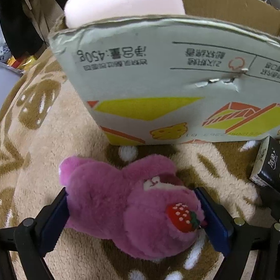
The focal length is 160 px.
The camera is separated from point (x=125, y=256) by 105 mm.
When the pink plush bear at (x=133, y=208) and point (x=94, y=132) are compared by camera distance, the farther is point (x=94, y=132).
Measured from the camera, the closer of the cardboard box at (x=187, y=81) and point (x=140, y=135) is the cardboard box at (x=187, y=81).
Out of point (x=94, y=86) and point (x=160, y=164), closest to the camera is point (x=94, y=86).
